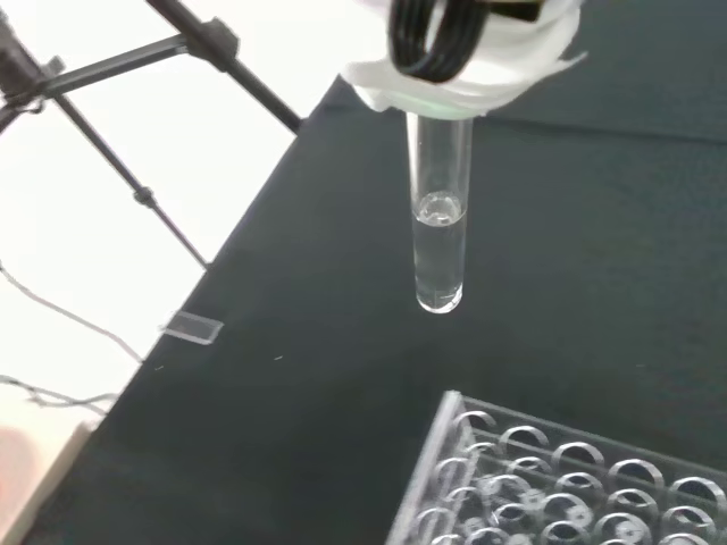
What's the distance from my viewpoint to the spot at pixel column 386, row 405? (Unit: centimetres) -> The spot at pixel column 386, row 405 sits about 43 centimetres away.
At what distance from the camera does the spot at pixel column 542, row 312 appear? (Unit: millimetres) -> Depth: 444 millimetres.
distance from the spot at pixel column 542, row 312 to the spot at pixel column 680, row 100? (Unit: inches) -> About 9 inches.
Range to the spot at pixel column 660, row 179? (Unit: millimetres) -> Estimated at 489 millimetres.
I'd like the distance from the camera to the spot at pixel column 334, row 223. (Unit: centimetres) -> 54 centimetres or so.
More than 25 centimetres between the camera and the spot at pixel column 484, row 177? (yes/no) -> yes
